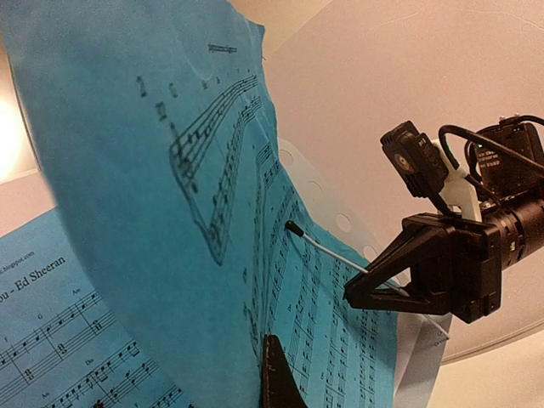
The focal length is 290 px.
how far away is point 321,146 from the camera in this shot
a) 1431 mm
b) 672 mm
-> b) 672 mm
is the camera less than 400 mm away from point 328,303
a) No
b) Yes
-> b) Yes
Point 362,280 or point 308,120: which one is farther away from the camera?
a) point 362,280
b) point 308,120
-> b) point 308,120
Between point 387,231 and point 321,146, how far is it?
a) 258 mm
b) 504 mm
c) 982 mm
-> a) 258 mm
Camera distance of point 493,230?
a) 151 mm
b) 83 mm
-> a) 151 mm
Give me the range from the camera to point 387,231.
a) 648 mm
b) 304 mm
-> a) 648 mm
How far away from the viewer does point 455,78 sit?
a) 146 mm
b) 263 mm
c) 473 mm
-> c) 473 mm
